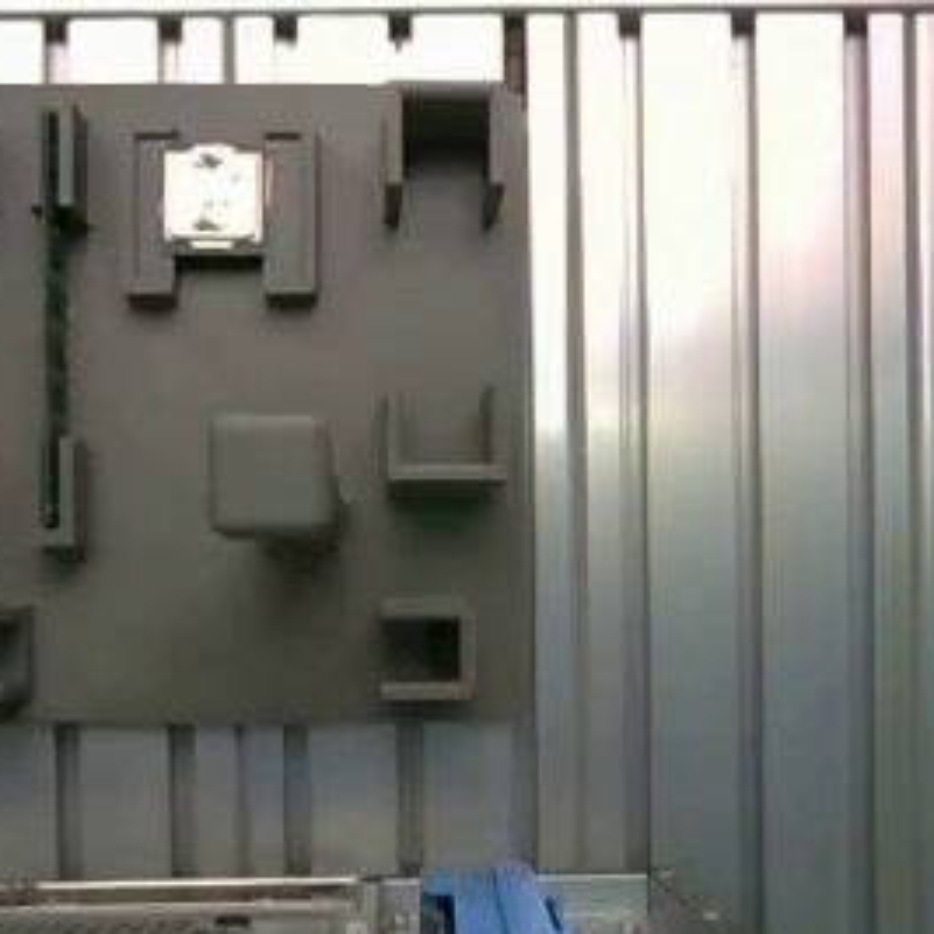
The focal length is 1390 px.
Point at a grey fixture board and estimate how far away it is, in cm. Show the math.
Location: (271, 239)
Endpoints: (223, 89), (223, 722)
Span in pixels = 722 - 89 = 633 px
True span ≈ 21.3 cm
Distance from the camera = focal length * true span / span in pixels = 1390 * 21.3 / 633 = 46.8 cm
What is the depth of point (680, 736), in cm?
48.0
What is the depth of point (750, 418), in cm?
47.8
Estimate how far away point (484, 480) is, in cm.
43.3
